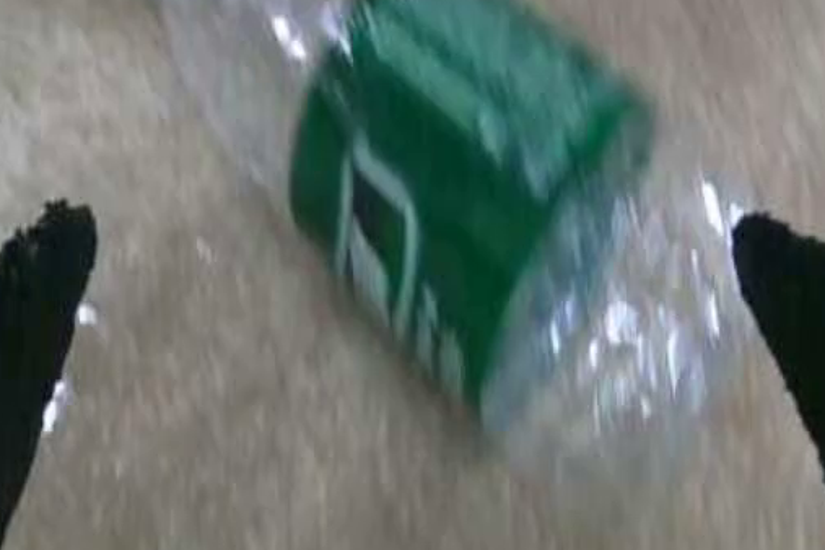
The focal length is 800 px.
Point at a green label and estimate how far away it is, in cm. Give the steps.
Position in the image: (459, 116)
Endpoints: (314, 76), (543, 235)
Size in the image = √((543 − 314)² + (235 − 76)²) = 279 px
Real size ≈ 5.6 cm
Depth = focal length × real size / size in the image = 800 × 5.6 / 279 = 16.1 cm
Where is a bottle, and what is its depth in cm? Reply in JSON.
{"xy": [497, 189], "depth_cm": 15.2}
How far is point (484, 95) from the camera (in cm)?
15.7
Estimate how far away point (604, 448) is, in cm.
18.7
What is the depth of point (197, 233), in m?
0.202
